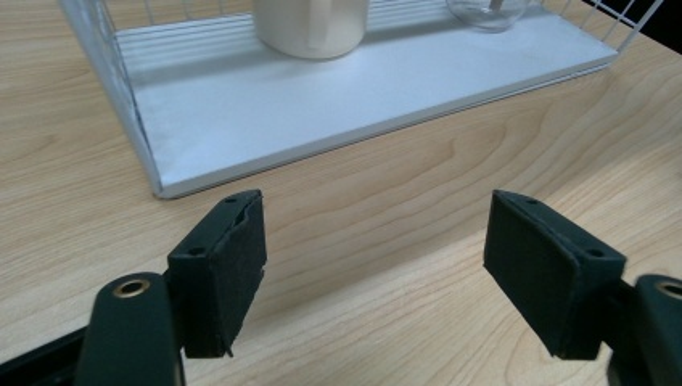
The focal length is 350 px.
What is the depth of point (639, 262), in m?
0.198
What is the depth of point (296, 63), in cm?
24.7
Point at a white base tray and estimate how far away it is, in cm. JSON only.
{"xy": [245, 108], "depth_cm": 21.4}
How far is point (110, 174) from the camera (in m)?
0.190
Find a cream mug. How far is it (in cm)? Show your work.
Position in the image: (311, 28)
Edges: (256, 29), (364, 29)
Size in pixels = 364 - 256 = 108 px
Real size: about 7.6 cm
Depth = focal length * real size / size in pixels = 350 * 7.6 / 108 = 24.6 cm
